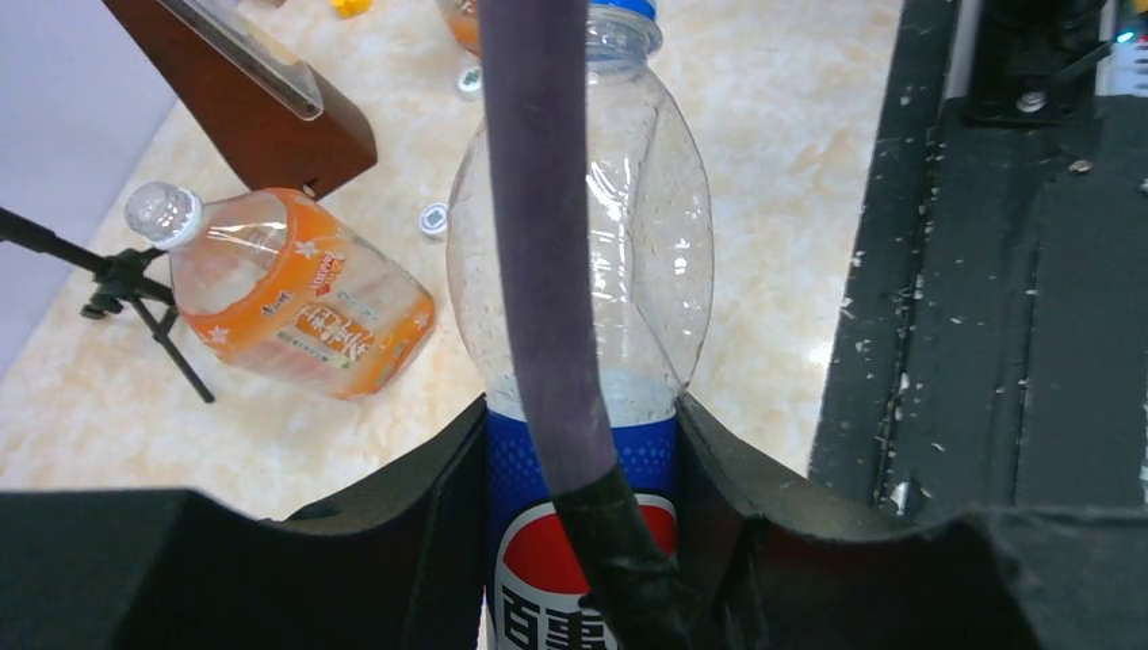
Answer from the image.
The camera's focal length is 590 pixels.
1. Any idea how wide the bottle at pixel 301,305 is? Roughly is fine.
96mm
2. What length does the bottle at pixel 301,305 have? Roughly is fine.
189mm
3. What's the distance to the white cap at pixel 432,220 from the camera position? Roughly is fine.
474mm
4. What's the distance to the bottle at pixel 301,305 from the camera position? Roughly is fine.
325mm
